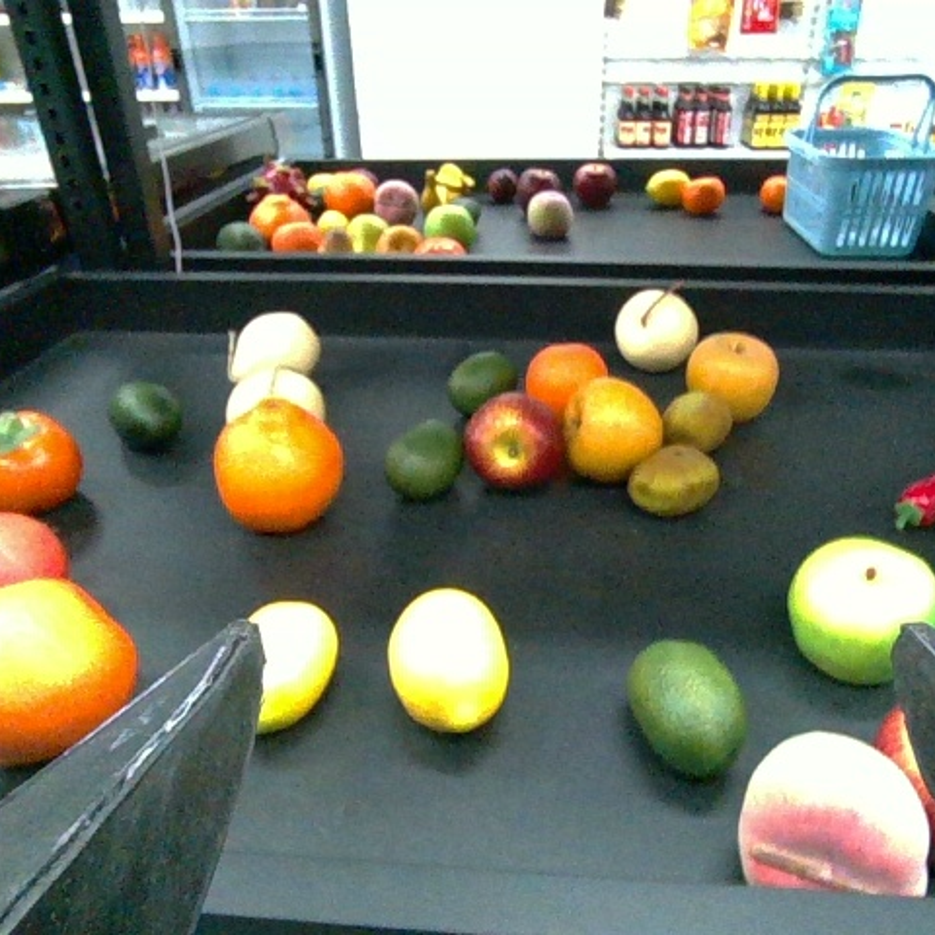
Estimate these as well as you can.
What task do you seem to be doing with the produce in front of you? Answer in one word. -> Picking
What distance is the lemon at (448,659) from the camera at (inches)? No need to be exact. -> It's about 17 inches away.
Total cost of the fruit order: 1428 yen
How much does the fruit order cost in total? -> 1428 yen
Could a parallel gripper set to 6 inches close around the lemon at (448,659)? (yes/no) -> yes
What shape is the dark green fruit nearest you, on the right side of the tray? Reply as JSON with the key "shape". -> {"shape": "oval"}
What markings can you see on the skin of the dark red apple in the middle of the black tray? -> It has a pale yellowish patch around its centre, with red skin around it.
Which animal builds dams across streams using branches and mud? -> The beaver
